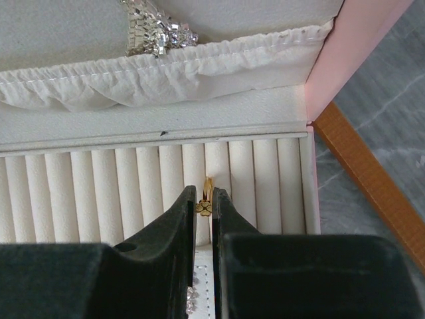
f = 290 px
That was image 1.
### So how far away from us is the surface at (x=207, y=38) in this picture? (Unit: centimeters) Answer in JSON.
{"answer_cm": 10.1}

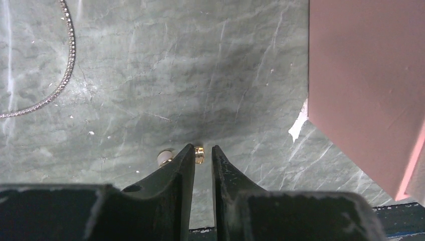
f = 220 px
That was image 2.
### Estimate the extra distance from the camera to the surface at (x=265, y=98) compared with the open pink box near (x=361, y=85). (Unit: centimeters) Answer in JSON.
{"answer_cm": 5.0}

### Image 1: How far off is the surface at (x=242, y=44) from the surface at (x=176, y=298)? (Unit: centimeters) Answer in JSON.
{"answer_cm": 8.4}

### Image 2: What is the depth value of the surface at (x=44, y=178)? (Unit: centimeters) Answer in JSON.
{"answer_cm": 15.4}

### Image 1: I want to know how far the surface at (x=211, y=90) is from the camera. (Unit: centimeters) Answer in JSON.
{"answer_cm": 12.9}

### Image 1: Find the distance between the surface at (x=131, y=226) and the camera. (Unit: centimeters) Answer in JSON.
{"answer_cm": 16.9}

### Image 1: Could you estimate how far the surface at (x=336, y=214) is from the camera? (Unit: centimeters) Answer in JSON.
{"answer_cm": 22.3}

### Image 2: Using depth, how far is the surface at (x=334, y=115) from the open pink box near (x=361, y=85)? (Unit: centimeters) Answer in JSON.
{"answer_cm": 3.2}

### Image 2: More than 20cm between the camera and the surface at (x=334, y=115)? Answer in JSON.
{"answer": false}

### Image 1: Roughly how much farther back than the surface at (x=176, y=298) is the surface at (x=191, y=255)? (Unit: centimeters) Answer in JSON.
{"answer_cm": 4.7}

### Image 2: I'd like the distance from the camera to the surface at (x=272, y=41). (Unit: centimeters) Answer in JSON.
{"answer_cm": 13.1}

